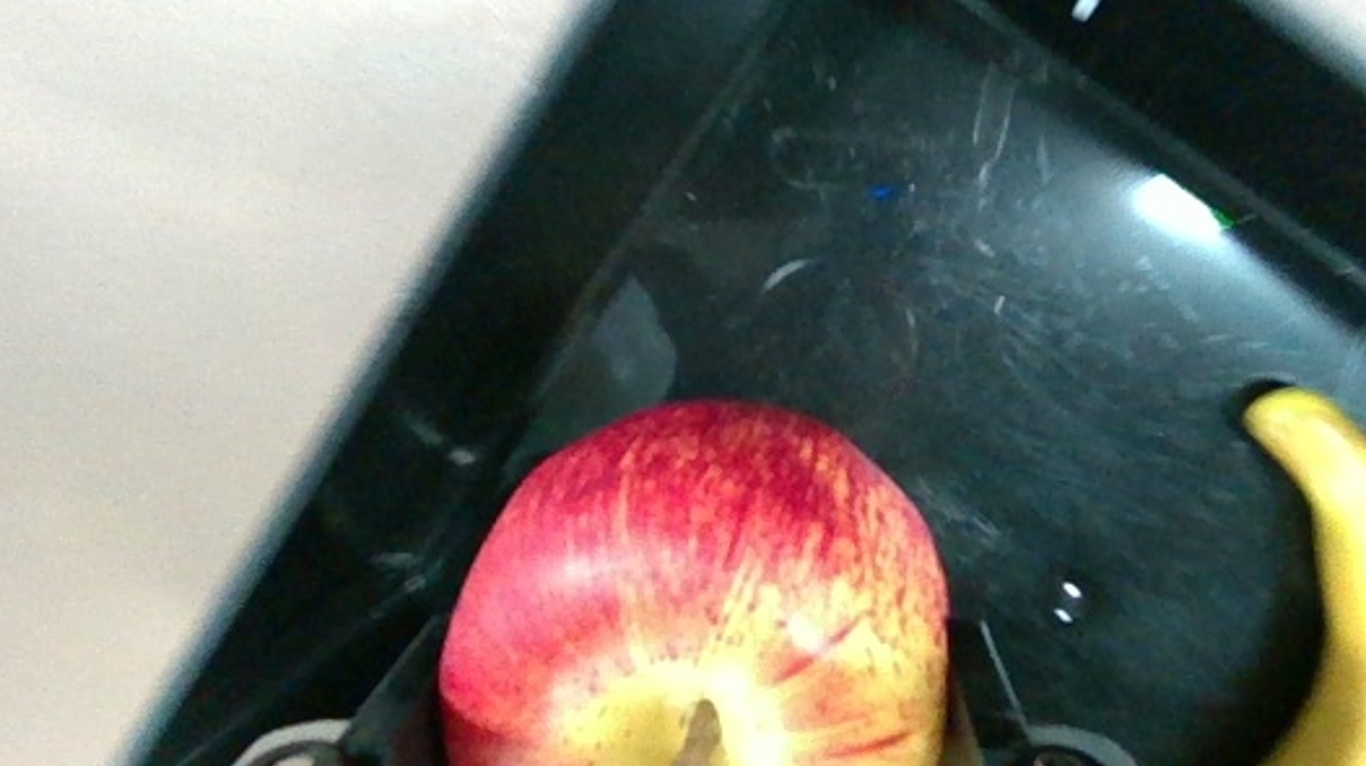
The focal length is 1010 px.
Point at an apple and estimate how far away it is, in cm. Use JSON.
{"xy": [692, 647], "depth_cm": 12.1}
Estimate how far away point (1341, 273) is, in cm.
24.4
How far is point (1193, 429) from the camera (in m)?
0.25
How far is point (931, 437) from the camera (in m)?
0.26
